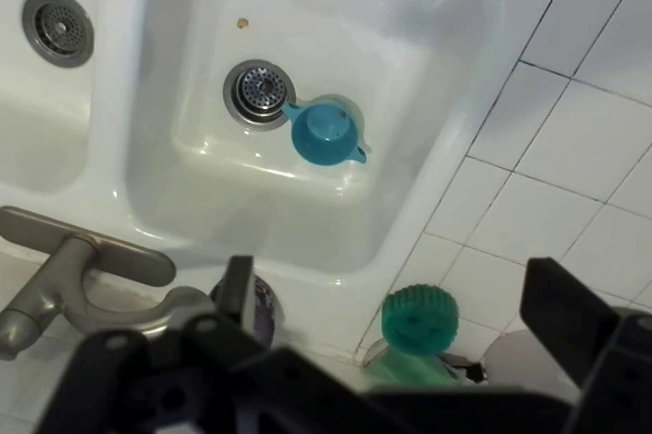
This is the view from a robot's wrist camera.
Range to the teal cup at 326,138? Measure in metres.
It's about 0.762 m away.
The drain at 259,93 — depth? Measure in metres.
Roughly 0.766 m from the viewpoint.
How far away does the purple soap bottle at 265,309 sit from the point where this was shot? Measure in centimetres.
Roughly 67.7 cm.
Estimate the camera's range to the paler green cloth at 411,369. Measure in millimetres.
Close to 712 mm.
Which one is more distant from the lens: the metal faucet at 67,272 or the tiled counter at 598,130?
The metal faucet, it's more distant.
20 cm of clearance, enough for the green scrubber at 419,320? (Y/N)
Y
